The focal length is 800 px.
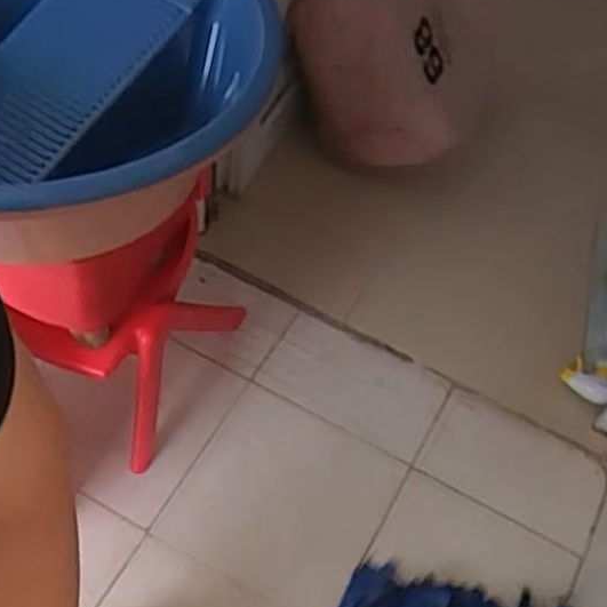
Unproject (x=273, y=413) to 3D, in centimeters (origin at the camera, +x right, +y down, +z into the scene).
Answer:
(-5.0, 18.4, 133.8)

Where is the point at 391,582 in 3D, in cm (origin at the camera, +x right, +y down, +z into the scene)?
(13.0, 41.2, 116.1)

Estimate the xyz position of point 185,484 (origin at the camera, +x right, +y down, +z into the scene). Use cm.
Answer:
(-18.7, 28.7, 126.5)

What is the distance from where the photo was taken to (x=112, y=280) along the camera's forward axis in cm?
96.9

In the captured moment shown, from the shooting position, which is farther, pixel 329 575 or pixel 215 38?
pixel 329 575

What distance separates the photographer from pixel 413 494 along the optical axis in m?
1.27

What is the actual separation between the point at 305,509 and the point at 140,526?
256 millimetres

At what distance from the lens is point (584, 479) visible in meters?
1.30

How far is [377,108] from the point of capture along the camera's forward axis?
4.961ft

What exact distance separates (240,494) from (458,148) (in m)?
0.80

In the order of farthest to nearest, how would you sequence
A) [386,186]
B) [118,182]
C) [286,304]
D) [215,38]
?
[386,186] → [286,304] → [215,38] → [118,182]

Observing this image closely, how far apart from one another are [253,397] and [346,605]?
38.3 centimetres

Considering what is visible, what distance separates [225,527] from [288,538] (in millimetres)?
99

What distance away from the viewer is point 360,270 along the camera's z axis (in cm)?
174.5

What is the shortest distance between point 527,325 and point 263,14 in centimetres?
113.3

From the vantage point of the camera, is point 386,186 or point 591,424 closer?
point 591,424

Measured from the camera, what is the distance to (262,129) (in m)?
1.54

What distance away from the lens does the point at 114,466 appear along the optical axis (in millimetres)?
1228

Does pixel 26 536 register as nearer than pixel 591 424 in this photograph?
Yes

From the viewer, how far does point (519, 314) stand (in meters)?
1.80

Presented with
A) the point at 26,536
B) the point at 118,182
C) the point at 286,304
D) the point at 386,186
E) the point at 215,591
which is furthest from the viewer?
the point at 386,186

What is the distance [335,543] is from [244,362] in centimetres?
35.8

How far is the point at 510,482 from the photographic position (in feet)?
4.25
